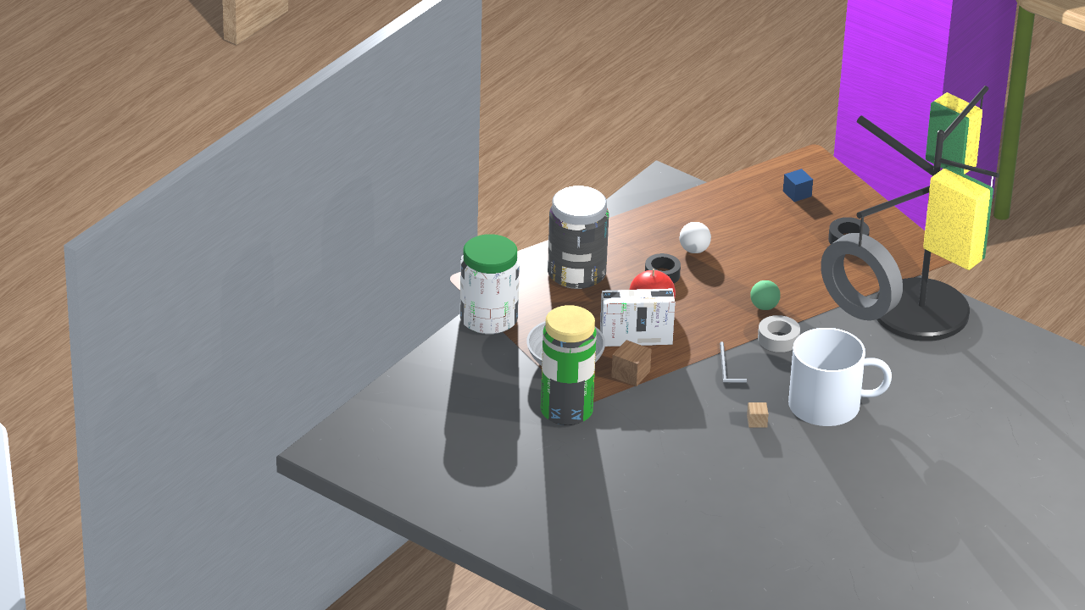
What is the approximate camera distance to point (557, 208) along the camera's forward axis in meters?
4.873

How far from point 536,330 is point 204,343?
0.489 meters

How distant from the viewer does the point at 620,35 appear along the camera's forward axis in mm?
6853

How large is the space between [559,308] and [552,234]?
267 millimetres

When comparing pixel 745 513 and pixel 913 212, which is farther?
pixel 913 212

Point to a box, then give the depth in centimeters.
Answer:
(637, 317), 480.9 centimeters

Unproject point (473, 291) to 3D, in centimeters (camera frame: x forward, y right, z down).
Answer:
(480.7, -9.0, -1.8)

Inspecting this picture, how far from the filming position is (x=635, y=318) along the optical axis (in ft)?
15.781

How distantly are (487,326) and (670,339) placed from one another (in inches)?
9.47

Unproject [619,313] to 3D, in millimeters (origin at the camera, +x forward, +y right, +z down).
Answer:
(4803, 100, 10)

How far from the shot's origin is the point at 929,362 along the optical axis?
4828mm

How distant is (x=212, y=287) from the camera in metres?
4.964

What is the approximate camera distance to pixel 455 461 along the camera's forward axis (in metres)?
4.640

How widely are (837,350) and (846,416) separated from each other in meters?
0.091

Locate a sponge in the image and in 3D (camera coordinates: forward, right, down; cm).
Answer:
(958, 218), at (473.3, 53.3, -11.1)

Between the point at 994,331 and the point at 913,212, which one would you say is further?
the point at 913,212

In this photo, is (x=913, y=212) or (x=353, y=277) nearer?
(x=353, y=277)

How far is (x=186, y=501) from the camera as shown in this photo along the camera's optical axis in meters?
5.118

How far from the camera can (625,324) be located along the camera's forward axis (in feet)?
15.795
